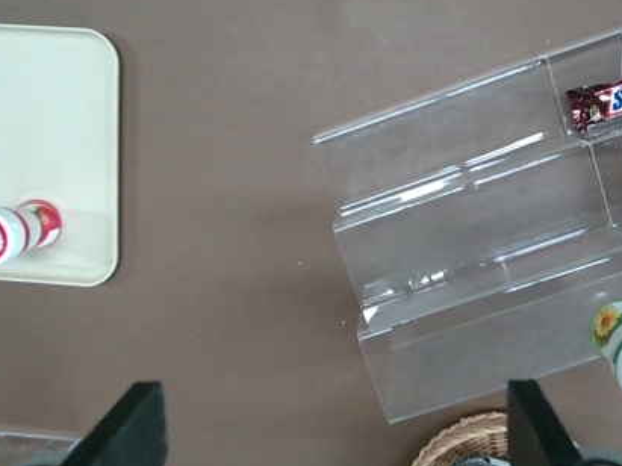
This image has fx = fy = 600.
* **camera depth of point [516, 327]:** 50.7 cm
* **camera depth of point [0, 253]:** 57.4 cm
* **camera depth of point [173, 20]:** 58.5 cm
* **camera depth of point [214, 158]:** 61.0 cm
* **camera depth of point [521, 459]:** 13.0 cm
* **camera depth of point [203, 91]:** 59.7 cm
